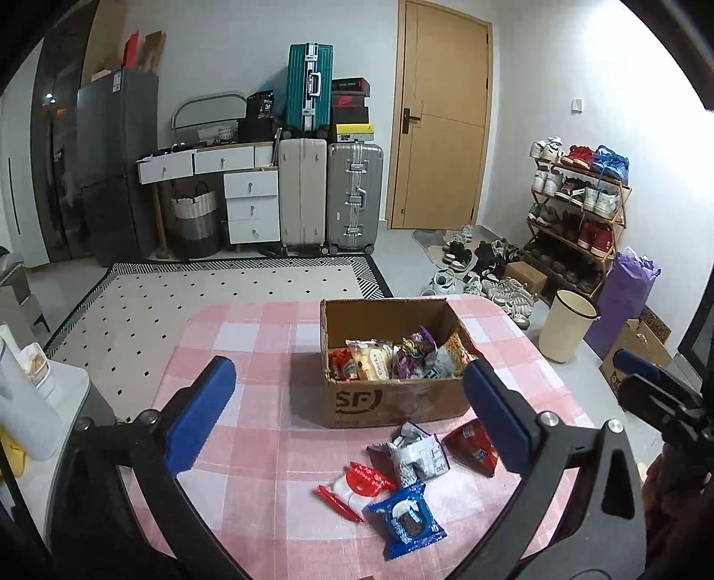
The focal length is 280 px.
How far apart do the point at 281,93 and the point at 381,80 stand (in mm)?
965

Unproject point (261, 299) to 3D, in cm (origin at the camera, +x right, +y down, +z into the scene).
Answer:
(-57.4, 12.8, 172.9)

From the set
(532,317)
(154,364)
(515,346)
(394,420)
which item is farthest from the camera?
(532,317)

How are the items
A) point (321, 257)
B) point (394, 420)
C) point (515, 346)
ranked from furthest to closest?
point (321, 257)
point (515, 346)
point (394, 420)

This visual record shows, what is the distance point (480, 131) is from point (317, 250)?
86.92 inches

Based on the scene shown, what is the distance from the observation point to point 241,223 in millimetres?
2103

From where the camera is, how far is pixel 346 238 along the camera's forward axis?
2.301 metres

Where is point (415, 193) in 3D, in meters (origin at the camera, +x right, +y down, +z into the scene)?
(0.687, -0.908, 2.755)

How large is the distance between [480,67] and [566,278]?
7.897 feet

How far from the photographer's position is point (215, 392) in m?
0.087

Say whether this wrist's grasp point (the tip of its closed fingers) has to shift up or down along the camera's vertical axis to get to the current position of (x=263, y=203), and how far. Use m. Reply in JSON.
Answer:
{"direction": "up", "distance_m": 0.639}

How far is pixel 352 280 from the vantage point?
6.625 ft

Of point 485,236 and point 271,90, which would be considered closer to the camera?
point 271,90

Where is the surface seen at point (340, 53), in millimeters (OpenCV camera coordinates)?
(-85, -2113, 1931)

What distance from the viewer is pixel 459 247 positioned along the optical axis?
2.301 metres

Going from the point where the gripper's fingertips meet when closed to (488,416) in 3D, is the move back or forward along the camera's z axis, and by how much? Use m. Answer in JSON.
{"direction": "back", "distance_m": 0.048}

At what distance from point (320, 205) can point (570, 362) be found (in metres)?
2.146

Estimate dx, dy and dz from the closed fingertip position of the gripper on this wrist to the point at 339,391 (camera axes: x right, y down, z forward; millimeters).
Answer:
(-14, 112, 214)

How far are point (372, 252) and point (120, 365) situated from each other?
2097 mm

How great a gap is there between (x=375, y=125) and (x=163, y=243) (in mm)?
2269

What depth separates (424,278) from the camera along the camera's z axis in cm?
208.4

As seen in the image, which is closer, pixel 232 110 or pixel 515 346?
pixel 515 346

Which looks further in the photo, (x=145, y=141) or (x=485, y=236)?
(x=485, y=236)

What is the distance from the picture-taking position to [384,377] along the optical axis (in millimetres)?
403

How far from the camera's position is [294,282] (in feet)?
6.380

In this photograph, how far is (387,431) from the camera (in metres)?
0.393

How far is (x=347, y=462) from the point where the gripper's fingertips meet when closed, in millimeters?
312
